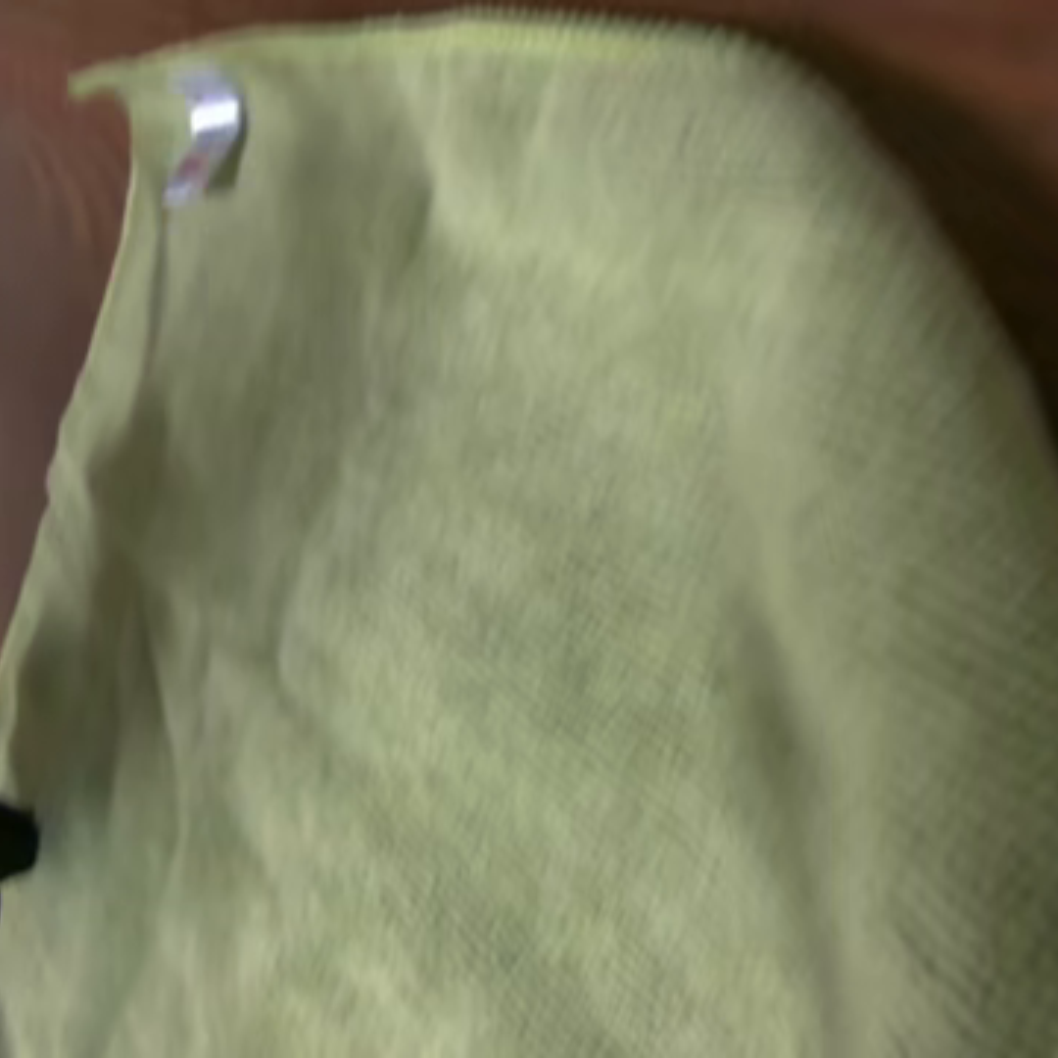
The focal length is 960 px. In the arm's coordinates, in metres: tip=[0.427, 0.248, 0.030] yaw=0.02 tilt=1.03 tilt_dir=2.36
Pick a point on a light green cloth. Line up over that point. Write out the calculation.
Light green cloth: pixel (565, 721)
Going straight down, the gripper lands at: (671, 850)
Offset right in the picture ≈ -0.017 m
Offset up in the picture ≈ 0.016 m
Picture right, in the arm's axes = (cos(yaw), sin(yaw)) = (cos(0.02), sin(0.02)) = (1.000, 0.020)
Picture up, in the arm's axes = (-sin(yaw), cos(yaw)) = (-0.020, 1.000)
Move = offset right · picture right + offset up · picture up = -0.017 · (1.000, 0.020) + 0.016 · (-0.020, 1.000) = (-0.017, 0.016) m
Goal = tip + move = (0.427, 0.248) + (-0.017, 0.016) = (0.410, 0.264) m
Length of the move = √((-0.017)² + 0.016²) = 0.023 m
Already lined up (within 0.02 m)? 0.023 ≥ 0.02, so no
